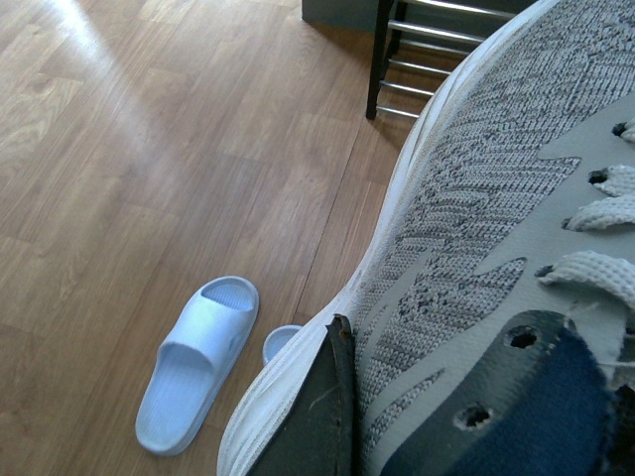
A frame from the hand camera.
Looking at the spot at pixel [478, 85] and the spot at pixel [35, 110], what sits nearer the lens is the spot at pixel [478, 85].
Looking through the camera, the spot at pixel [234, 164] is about 687 millimetres away.
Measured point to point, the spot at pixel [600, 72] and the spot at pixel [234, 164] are 633 millimetres apart.
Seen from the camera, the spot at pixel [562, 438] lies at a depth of 52 millimetres.
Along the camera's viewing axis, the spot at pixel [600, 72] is 99 millimetres out.
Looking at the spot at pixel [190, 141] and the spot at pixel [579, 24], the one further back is the spot at pixel [190, 141].
